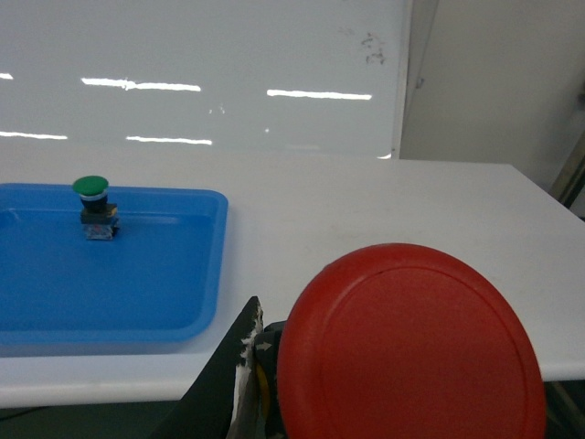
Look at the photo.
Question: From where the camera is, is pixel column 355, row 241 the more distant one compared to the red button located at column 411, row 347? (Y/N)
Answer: Y

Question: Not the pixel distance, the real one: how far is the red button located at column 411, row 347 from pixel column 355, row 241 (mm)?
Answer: 474 millimetres

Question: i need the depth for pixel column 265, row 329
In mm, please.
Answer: 83 millimetres

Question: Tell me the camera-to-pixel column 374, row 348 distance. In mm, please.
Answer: 65 millimetres

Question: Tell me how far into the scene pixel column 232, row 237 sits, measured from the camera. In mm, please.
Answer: 503 millimetres

